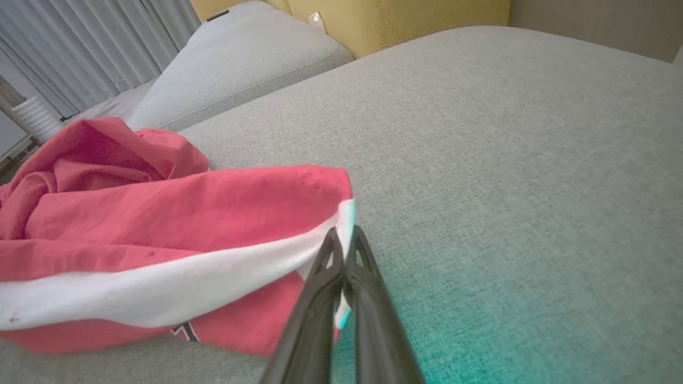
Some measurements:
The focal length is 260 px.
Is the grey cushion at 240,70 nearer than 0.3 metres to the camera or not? No.
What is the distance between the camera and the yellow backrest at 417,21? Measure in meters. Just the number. 0.476
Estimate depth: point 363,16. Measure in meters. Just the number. 0.496
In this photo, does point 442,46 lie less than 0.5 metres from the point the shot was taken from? Yes.
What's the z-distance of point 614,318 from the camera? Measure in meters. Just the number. 0.093
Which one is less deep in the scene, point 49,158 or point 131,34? point 49,158
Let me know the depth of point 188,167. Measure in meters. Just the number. 0.189
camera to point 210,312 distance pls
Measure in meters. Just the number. 0.118
